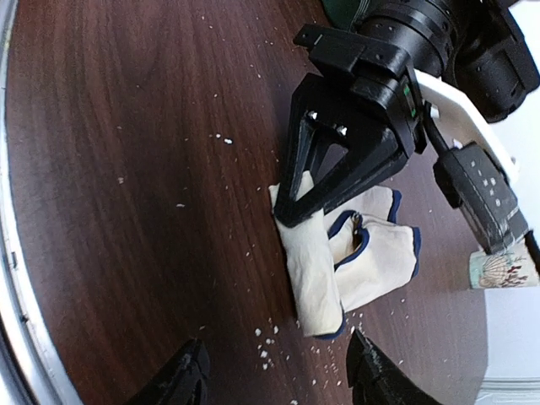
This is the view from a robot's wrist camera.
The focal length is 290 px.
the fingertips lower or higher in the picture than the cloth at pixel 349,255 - lower
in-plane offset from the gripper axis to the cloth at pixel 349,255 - right by 0.052 metres and down by 0.029 metres
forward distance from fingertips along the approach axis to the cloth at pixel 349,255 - 0.105 metres
